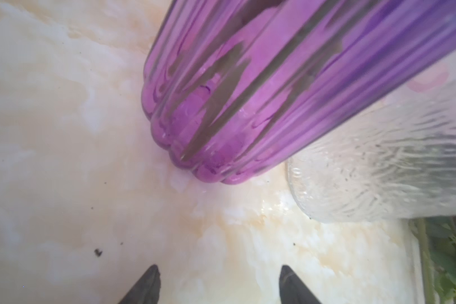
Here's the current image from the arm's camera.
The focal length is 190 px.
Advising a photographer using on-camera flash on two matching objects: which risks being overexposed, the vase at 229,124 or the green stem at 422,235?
the vase
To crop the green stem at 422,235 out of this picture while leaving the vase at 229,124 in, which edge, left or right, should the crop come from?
right
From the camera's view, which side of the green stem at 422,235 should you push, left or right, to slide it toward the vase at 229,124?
right
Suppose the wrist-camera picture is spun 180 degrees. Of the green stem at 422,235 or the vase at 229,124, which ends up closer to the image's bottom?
the vase
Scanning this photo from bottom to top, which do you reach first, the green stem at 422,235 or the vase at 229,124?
the green stem
